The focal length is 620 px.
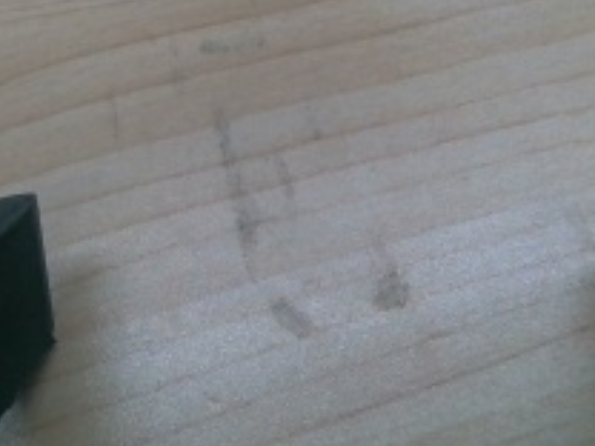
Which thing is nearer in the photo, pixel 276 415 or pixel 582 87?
pixel 276 415

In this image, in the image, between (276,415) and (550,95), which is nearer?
(276,415)

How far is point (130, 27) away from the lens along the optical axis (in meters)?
0.122

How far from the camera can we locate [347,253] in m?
0.106

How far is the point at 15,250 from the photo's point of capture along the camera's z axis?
7.7 cm

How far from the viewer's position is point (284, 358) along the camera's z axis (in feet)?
0.330

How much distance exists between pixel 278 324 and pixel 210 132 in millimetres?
37

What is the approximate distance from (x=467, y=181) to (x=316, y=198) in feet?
0.090

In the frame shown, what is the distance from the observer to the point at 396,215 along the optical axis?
0.357ft

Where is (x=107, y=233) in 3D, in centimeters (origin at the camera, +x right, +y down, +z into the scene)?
(-3.3, 0.2, 10.7)

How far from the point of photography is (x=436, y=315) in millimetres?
103

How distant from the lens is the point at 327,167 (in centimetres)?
11.2

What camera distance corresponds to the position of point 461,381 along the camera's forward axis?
0.327 feet

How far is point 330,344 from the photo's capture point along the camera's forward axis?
101 millimetres

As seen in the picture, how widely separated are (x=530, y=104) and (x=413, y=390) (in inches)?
2.29

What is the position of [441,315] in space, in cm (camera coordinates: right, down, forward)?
(2.4, 1.5, 10.3)

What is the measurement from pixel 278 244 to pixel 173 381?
2.8cm

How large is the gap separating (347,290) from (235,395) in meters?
0.025

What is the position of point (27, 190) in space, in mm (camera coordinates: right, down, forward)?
(-48, -6, 110)

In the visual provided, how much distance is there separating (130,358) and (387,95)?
0.066m
